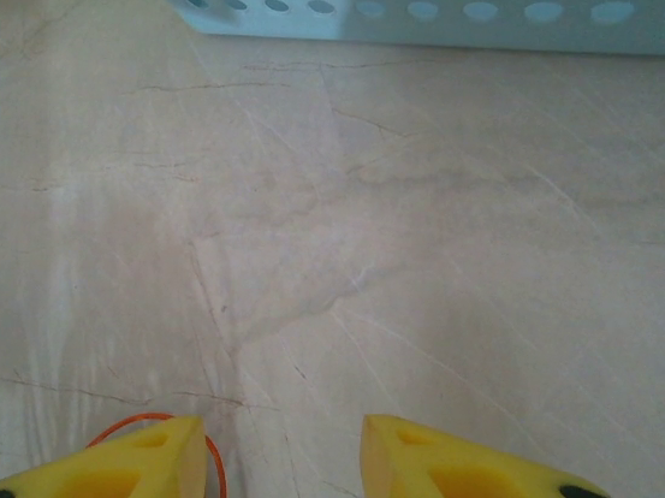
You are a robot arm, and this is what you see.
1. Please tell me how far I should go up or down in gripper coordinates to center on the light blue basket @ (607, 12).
up: 7.6 centimeters
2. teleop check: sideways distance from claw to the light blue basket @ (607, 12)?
right: 7.6 centimeters
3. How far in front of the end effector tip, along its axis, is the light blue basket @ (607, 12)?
approximately 5.6 centimeters
